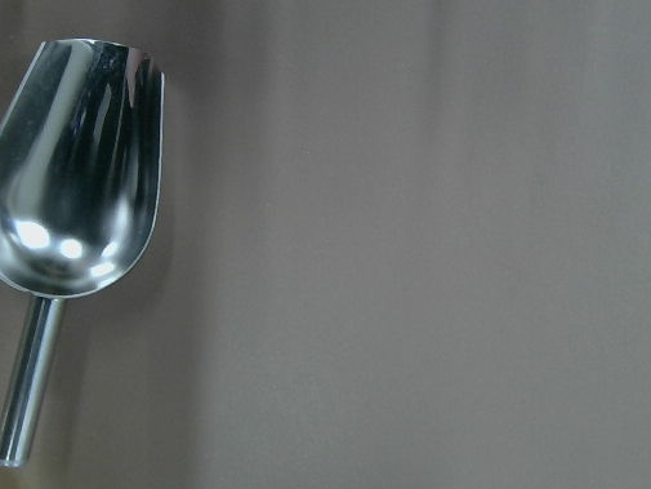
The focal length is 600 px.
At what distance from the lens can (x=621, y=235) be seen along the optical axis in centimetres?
36.5

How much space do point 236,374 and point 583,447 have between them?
0.750 ft

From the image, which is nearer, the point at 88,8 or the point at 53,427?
the point at 88,8

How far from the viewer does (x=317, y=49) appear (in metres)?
0.352

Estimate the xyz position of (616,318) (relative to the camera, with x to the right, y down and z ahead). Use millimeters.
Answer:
(184, 46, 372)

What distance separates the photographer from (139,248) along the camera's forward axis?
1.077ft

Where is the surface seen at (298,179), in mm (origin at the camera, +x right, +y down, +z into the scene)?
(-16, -39, 361)

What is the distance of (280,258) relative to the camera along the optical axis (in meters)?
0.366

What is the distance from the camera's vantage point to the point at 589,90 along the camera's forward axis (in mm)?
355

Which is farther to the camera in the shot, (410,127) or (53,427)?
(53,427)

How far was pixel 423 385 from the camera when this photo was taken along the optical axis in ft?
1.235

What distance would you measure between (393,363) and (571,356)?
0.372ft

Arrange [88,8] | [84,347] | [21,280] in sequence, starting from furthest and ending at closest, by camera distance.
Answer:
[84,347] > [88,8] > [21,280]

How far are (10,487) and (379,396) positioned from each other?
0.242 m

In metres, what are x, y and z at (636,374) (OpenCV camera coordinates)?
(0.199, 0.084, 0.376)

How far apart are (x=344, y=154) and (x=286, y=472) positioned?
206 mm

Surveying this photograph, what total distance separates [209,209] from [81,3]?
0.455ft

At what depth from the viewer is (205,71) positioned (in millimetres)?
353

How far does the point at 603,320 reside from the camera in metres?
0.372

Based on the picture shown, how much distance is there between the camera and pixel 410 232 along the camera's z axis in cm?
36.5

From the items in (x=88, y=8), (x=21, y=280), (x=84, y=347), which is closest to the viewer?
(x=21, y=280)

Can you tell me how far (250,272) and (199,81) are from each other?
118 mm
